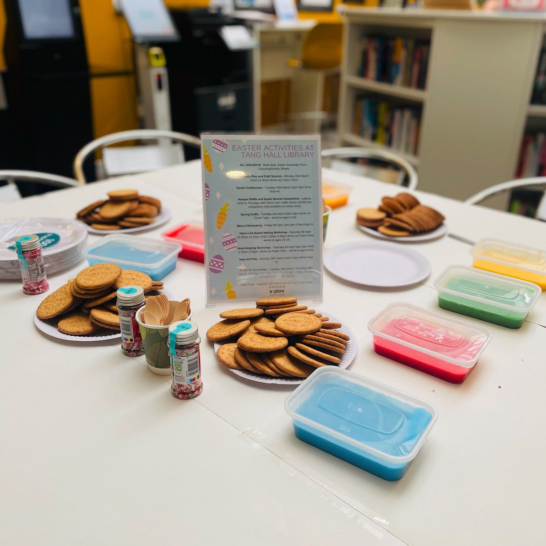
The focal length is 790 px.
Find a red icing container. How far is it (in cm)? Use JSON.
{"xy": [428, 341], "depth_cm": 114.4}
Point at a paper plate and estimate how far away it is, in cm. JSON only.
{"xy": [295, 380], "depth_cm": 108.9}
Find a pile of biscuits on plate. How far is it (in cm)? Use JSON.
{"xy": [277, 338], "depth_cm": 111.2}
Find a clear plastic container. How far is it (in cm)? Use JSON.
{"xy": [361, 420], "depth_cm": 99.1}
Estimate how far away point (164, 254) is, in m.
1.407
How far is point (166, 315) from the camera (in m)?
1.150
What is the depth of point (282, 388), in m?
1.092
